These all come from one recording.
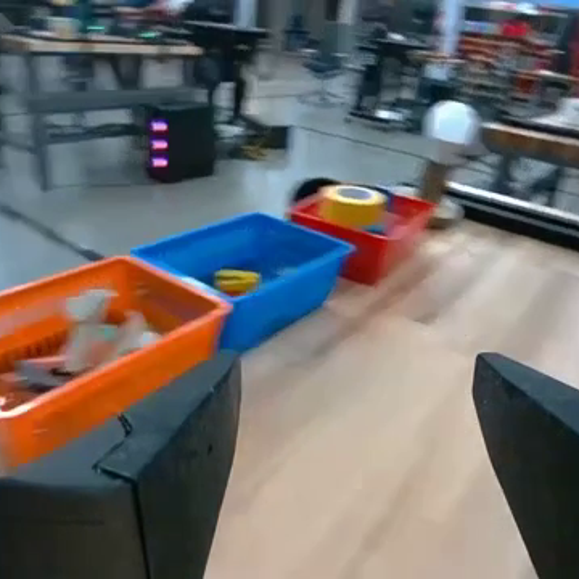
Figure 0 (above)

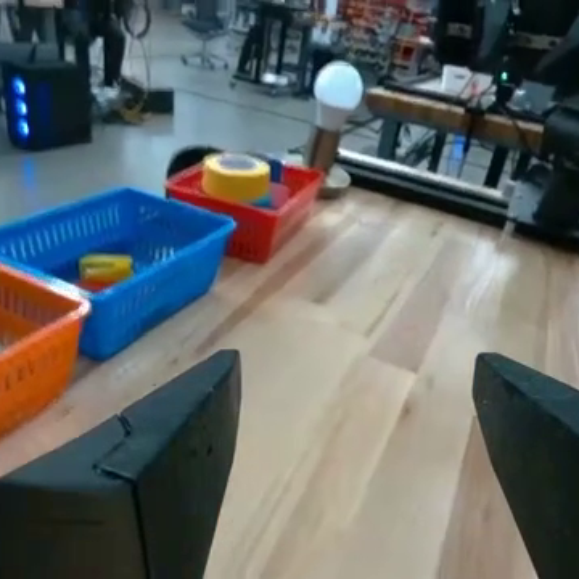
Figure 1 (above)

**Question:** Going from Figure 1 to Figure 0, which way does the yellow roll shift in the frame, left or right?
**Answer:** Right.

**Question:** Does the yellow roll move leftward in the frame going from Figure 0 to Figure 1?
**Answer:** Yes.

